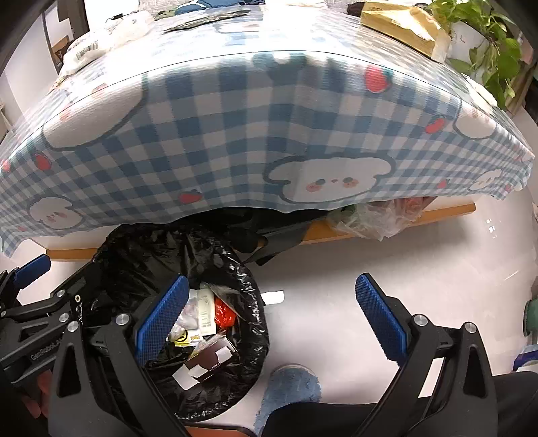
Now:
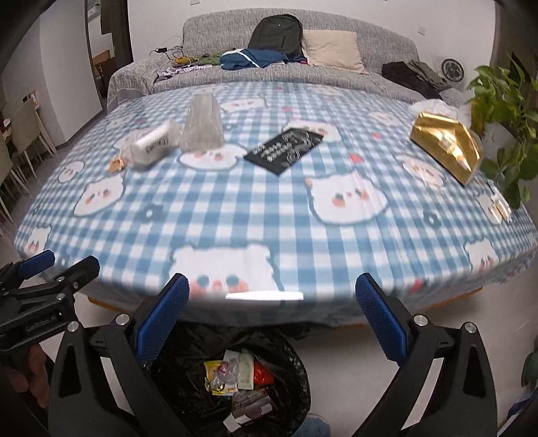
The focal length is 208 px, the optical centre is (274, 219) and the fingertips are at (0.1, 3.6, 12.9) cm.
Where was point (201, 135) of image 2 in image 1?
[127, 30]
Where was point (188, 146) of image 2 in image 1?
[117, 43]
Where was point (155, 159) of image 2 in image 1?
[86, 62]
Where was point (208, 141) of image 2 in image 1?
[135, 34]
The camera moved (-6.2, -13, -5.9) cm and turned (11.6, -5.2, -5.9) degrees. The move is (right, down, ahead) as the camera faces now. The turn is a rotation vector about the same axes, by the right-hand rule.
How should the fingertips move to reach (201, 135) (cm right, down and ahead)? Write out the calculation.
Match in image 1: (127, 30)
Lens distortion: too large to triangulate
Depth by eye ≈ 26.0 cm
Right of the camera ≈ -10.1 cm
Down from the camera ≈ -11.6 cm
Offset = (right, down, depth) − fingertips = (-10.1, -11.6, 26.0) − (0.1, 3.6, 12.9) = (-10.2, -15.2, 13.1) cm
Between the fingers? no
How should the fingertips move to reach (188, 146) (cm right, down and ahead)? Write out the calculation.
Match in image 1: (117, 43)
Lens distortion: too large to triangulate
Depth by eye ≈ 26.8 cm
Right of the camera ≈ -12.3 cm
Down from the camera ≈ -10.5 cm
Offset = (right, down, depth) − fingertips = (-12.3, -10.5, 26.8) − (0.1, 3.6, 12.9) = (-12.4, -14.1, 13.9) cm
Between the fingers? no
